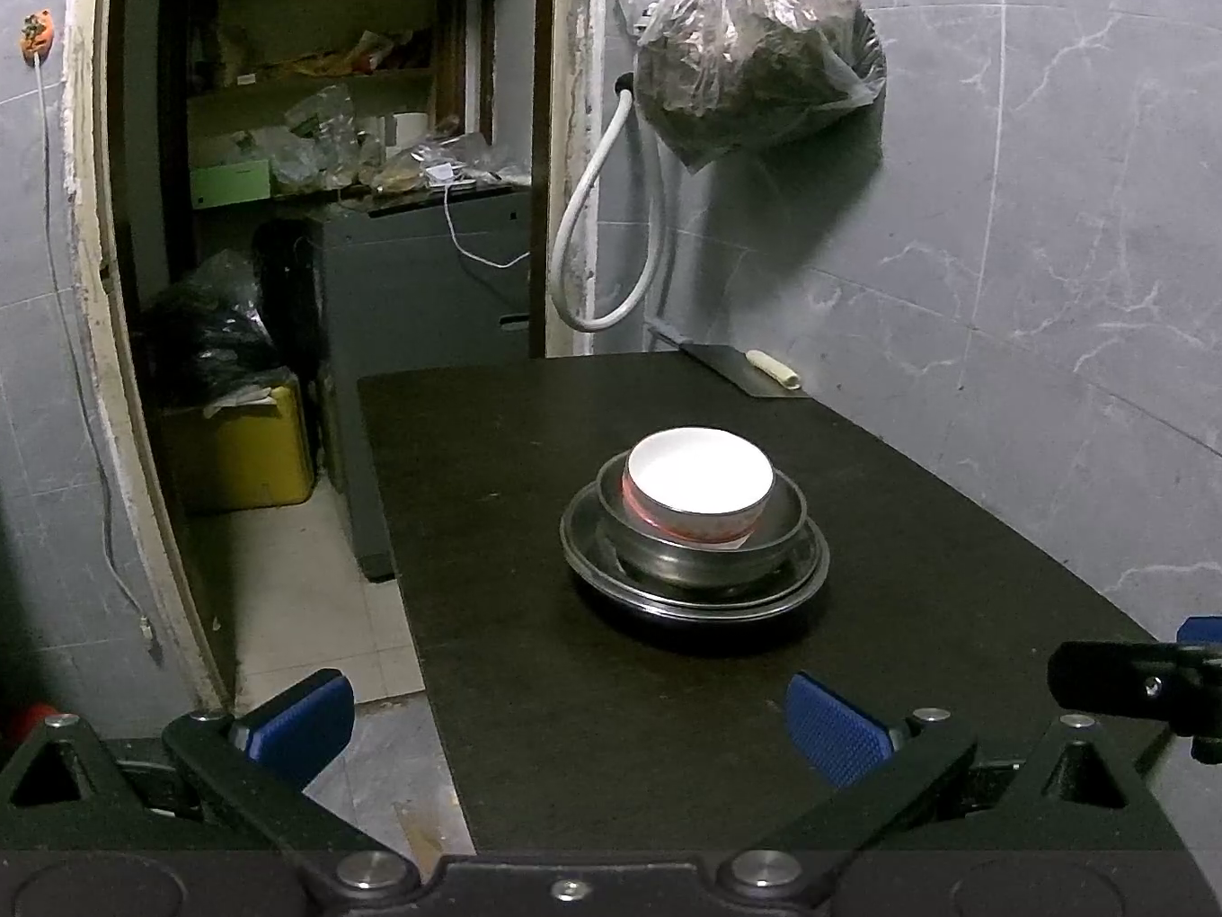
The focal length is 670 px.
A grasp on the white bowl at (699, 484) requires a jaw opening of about 7.8 cm.
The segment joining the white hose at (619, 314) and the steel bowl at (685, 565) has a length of 68.0 cm.
